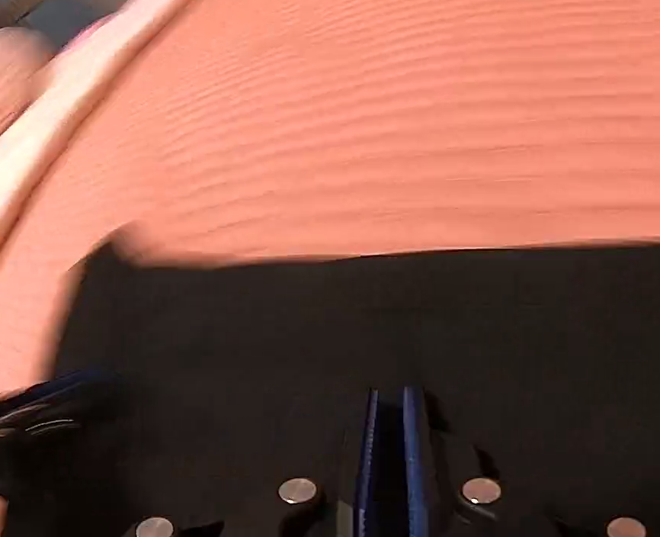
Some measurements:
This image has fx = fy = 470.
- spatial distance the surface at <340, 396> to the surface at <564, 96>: 7.0 in.
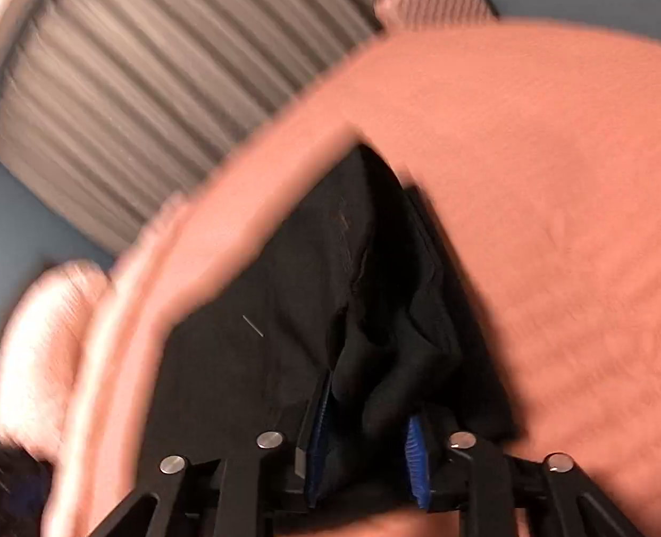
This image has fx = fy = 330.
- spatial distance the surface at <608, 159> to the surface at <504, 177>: 2.7 in.
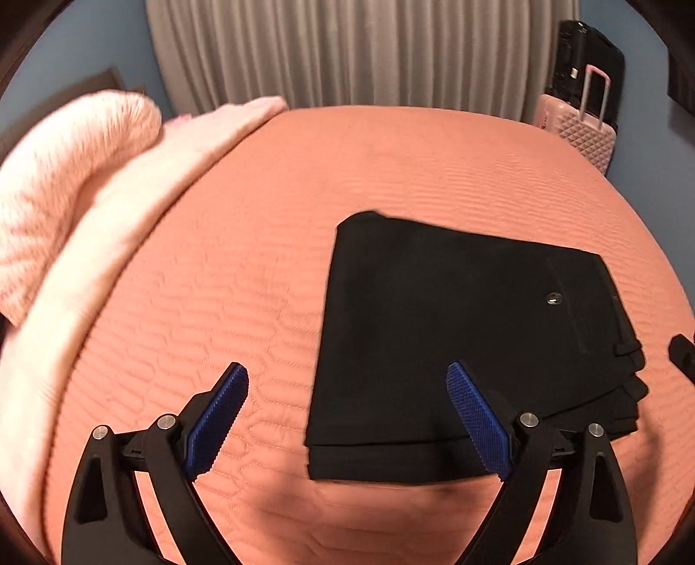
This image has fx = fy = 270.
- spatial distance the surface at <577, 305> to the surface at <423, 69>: 50.0 in.
